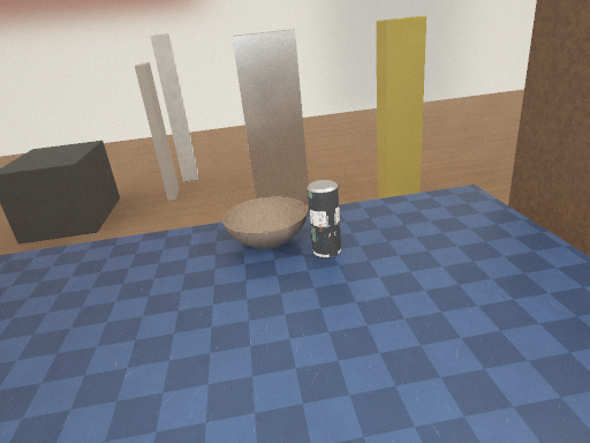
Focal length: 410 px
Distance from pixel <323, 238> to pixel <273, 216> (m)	0.183
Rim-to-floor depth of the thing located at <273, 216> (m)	0.057
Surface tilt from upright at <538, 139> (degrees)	0
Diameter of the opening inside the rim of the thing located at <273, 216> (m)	0.164
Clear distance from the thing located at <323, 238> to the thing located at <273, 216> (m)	0.021
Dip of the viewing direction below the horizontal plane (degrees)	25
